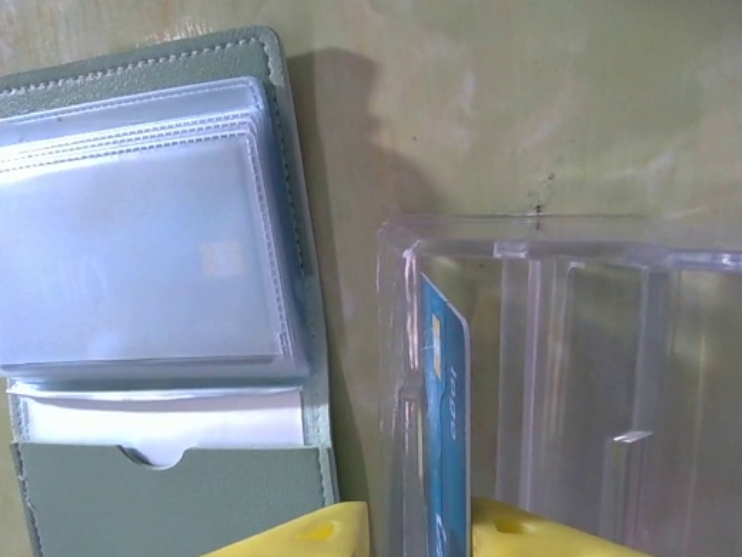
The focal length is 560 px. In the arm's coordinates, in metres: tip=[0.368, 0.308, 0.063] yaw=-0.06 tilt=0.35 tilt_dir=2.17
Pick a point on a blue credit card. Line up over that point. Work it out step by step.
Blue credit card: pixel (451, 527)
Spot straight below the gripper: (454, 423)
Error right in the image ≈ 0.007 m
Error up in the image ≈ 0.004 m
Image right, in the arm's axes = (cos(yaw), sin(yaw)) = (cos(-0.06), sin(-0.06)) = (0.998, -0.060)
Image up, in the arm's axes = (-sin(yaw), cos(yaw)) = (0.060, 0.998)
Move = error right * image right + error up * image up = 0.007 * (0.998, -0.060) + 0.004 * (0.060, 0.998) = (0.007, 0.004) m
Goal = tip + move = (0.368, 0.308) + (0.007, 0.004) = (0.375, 0.312) m
Distance to move = sqrt(0.007^2 + 0.004^2) = 0.008 m
Lined up before moving (within 0.02 m)? 0.008 < 0.02, so yes
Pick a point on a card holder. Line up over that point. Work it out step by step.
Card holder: pixel (129, 220)
Spot straight below the gripper: (454, 423)
Error right in the image ≈ -0.077 m
Error up in the image ≈ 0.052 m
Image right, in the arm's axes = (cos(yaw), sin(yaw)) = (cos(-0.06), sin(-0.06)) = (0.998, -0.060)
Image up, in the arm's axes = (-sin(yaw), cos(yaw)) = (0.060, 0.998)
Move = error right * image right + error up * image up = -0.077 * (0.998, -0.060) + 0.052 * (0.060, 0.998) = (-0.074, 0.057) m
Goal = tip + move = (0.368, 0.308) + (-0.074, 0.057) = (0.294, 0.365) m
Distance to move = sqrt((-0.074)^2 + 0.057^2) = 0.093 m
Lined up before moving (within 0.02 m)? 0.093 >= 0.02, so no
